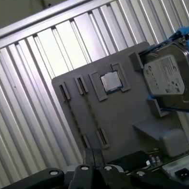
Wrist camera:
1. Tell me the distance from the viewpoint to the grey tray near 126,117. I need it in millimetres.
Depth: 379 millimetres.
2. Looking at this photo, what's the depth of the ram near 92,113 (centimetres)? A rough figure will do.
About 37 centimetres.
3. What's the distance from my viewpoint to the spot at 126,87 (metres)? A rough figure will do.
Approximately 0.37 metres.
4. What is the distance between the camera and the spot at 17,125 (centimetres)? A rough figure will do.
I'd say 36 centimetres.
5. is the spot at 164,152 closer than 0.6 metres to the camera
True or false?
true
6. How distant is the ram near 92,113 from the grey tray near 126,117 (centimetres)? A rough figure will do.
Approximately 7 centimetres.
